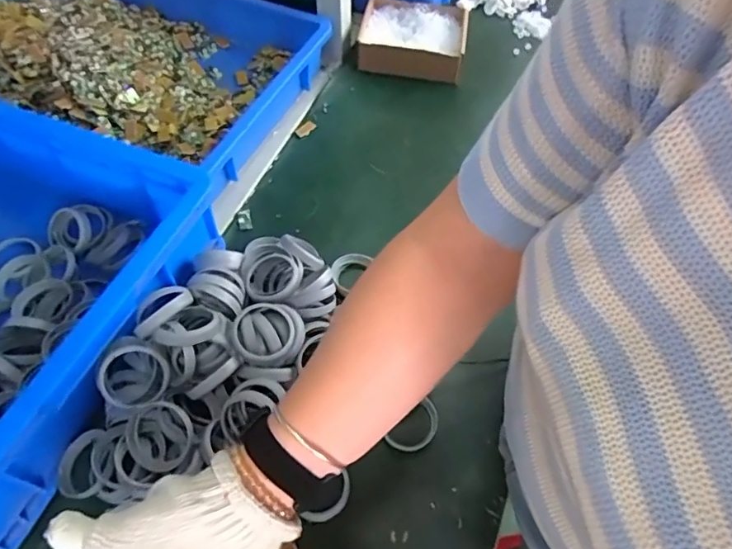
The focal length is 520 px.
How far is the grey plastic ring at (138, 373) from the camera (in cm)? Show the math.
Edge pixels: (97, 374), (171, 374)
Actual span ~ 6.7 cm
Span in pixels = 171 - 97 = 74 px
Distance from the camera = focal length * actual span / span in pixels = 520 * 6.7 / 74 = 47.1 cm
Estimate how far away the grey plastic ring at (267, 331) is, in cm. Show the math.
Edge pixels: (229, 336), (304, 336)
Actual span ~ 7.2 cm
Span in pixels = 304 - 229 = 75 px
Distance from the camera = focal length * actual span / span in pixels = 520 * 7.2 / 75 = 49.9 cm
